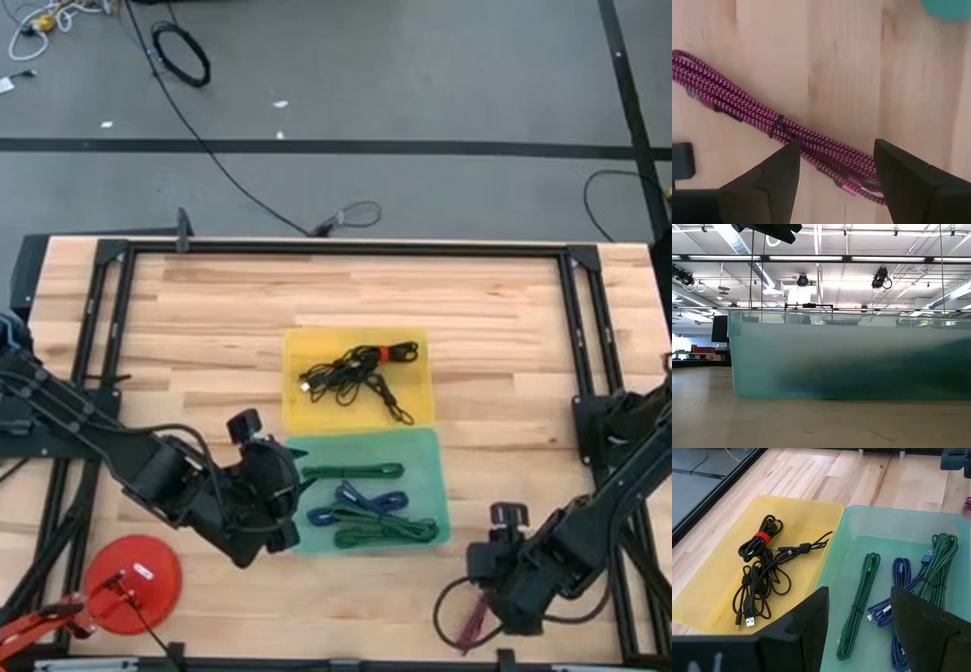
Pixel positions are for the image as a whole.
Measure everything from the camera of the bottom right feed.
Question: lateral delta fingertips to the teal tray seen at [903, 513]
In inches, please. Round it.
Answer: 3 in right or so.

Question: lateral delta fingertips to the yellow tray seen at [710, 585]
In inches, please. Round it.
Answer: 9 in left or so.

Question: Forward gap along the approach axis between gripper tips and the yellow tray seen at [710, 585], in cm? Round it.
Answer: That'd be 20 cm.

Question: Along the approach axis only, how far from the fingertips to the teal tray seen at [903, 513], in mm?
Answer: Estimated 227 mm.

